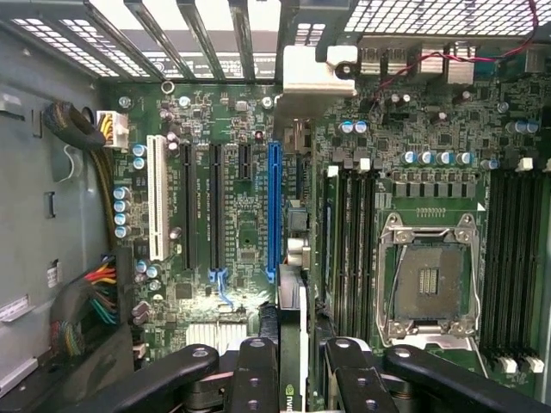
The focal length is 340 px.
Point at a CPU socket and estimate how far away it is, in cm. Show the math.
Position in the image: (427, 264)
Edges: (427, 344), (429, 227)
Size in the image = sqrt((429 - 427)^2 + (344 - 227)^2) = 117 px
True size ≈ 8.6 cm
Depth = focal length * true size / size in the image = 340 * 8.6 / 117 = 25.0 cm
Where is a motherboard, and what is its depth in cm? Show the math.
Position in the image: (381, 184)
Edges: (115, 234), (539, 234)
Size in the image = 539 - 115 = 424 px
True size ≈ 30.8 cm
Depth = focal length * true size / size in the image = 340 * 30.8 / 424 = 24.7 cm
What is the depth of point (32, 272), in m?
0.171
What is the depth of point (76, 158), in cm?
19.8
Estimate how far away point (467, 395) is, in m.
0.080
